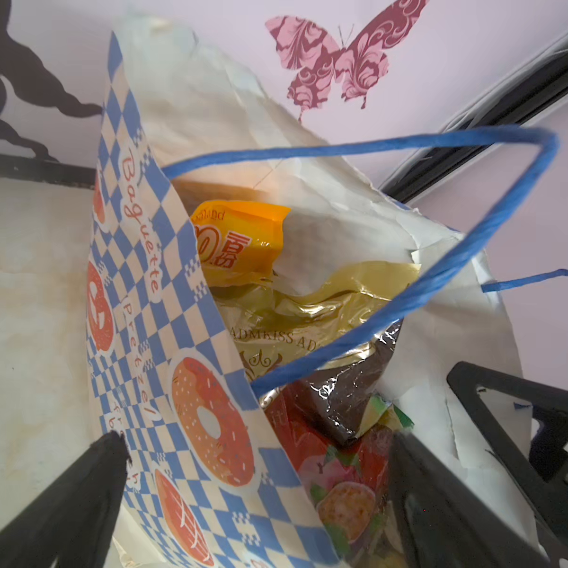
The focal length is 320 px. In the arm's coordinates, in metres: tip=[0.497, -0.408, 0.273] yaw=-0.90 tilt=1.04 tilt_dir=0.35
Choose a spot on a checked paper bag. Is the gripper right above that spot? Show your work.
Checked paper bag: pixel (187, 393)
Spot straight below the gripper: (225, 454)
Gap right in the picture ≈ -0.011 m
Gap up in the picture ≈ 0.020 m
Picture right, in the arm's axes = (cos(yaw), sin(yaw)) = (cos(-0.90), sin(-0.90)) = (0.622, -0.783)
Picture up, in the arm's axes = (-sin(yaw), cos(yaw)) = (0.783, 0.622)
Move = gap right * picture right + gap up * picture up = -0.011 * (0.622, -0.783) + 0.020 * (0.783, 0.622) = (0.009, 0.021) m
Target = tip + move = (0.497, -0.408) + (0.009, 0.021) = (0.506, -0.387) m
Distance to move = sqrt(0.009^2 + 0.021^2) = 0.023 m
Lined up (within 0.02 m)? 0.023 >= 0.02, so no
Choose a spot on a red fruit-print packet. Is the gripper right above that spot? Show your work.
Red fruit-print packet: pixel (335, 472)
Spot straight below the gripper: (225, 454)
Gap right in the picture ≈ 0.099 m
Gap up in the picture ≈ -0.009 m
Picture right, in the arm's axes = (cos(yaw), sin(yaw)) = (cos(-0.90), sin(-0.90)) = (0.622, -0.783)
Picture up, in the arm's axes = (-sin(yaw), cos(yaw)) = (0.783, 0.622)
Move = gap right * picture right + gap up * picture up = 0.099 * (0.622, -0.783) + (-0.009) * (0.783, 0.622) = (0.055, -0.083) m
Target = tip + move = (0.497, -0.408) + (0.055, -0.083) = (0.552, -0.491) m
Distance to move = sqrt(0.055^2 + (-0.083)^2) = 0.100 m
Lined up (within 0.02 m)? 0.100 >= 0.02, so no
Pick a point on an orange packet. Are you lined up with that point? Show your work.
Orange packet: pixel (237, 240)
Spot straight below the gripper: (225, 454)
Gap right in the picture ≈ 0.030 m
Gap up in the picture ≈ 0.124 m
Picture right, in the arm's axes = (cos(yaw), sin(yaw)) = (cos(-0.90), sin(-0.90)) = (0.622, -0.783)
Picture up, in the arm's axes = (-sin(yaw), cos(yaw)) = (0.783, 0.622)
Move = gap right * picture right + gap up * picture up = 0.030 * (0.622, -0.783) + 0.124 * (0.783, 0.622) = (0.116, 0.054) m
Target = tip + move = (0.497, -0.408) + (0.116, 0.054) = (0.613, -0.354) m
Distance to move = sqrt(0.116^2 + 0.054^2) = 0.128 m
Lined up (within 0.02 m)? 0.128 >= 0.02, so no
